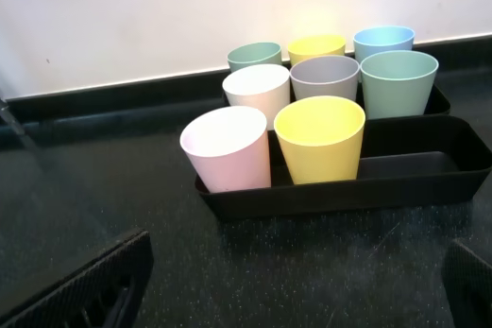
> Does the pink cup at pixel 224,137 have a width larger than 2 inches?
Yes
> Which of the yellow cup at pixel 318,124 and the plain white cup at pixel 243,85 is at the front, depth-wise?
Between the plain white cup at pixel 243,85 and the yellow cup at pixel 318,124, the nearer to the camera turns out to be the yellow cup.
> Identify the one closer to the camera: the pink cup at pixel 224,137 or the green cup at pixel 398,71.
In the comparison between the pink cup at pixel 224,137 and the green cup at pixel 398,71, the closer to the camera is the pink cup.
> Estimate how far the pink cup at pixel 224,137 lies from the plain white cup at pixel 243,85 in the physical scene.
The Euclidean distance from the plain white cup at pixel 243,85 to the pink cup at pixel 224,137 measures 3.6 inches.
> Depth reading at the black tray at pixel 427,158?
The camera depth at the black tray at pixel 427,158 is 13.0 inches.
